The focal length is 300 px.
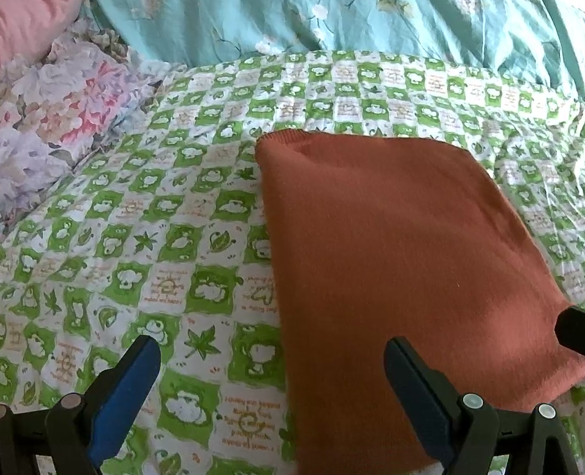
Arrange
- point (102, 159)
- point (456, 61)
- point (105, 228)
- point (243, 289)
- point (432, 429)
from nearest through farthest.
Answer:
1. point (432, 429)
2. point (243, 289)
3. point (105, 228)
4. point (102, 159)
5. point (456, 61)

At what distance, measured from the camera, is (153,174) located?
0.33 metres

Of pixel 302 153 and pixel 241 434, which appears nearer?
pixel 241 434

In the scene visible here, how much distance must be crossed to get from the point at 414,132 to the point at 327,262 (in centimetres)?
28.2

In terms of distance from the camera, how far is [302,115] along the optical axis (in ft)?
1.25

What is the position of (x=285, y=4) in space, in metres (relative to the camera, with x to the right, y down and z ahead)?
(-0.002, -0.385, 0.381)

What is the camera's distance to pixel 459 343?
14.6 cm

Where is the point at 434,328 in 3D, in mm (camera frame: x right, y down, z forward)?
(83, 51, 153)

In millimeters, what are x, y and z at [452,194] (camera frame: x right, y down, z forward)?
(139, -39, 232)

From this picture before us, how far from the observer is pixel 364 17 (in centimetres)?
39.1

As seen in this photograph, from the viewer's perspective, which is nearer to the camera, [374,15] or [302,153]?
[302,153]

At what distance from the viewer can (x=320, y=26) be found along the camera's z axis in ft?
1.36

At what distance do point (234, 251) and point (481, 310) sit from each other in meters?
0.19

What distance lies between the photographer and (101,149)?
37.5cm

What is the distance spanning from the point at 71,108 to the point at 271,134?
31.4 centimetres

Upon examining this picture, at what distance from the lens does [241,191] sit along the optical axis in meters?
0.30

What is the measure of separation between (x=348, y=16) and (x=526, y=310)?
0.49 metres

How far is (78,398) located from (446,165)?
310 millimetres

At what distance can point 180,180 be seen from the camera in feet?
1.04

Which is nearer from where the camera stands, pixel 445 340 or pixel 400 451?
pixel 400 451

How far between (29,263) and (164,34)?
1.475 feet

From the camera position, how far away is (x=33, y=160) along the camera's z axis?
0.29 meters

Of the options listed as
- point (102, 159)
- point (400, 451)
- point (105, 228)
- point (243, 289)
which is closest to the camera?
point (400, 451)
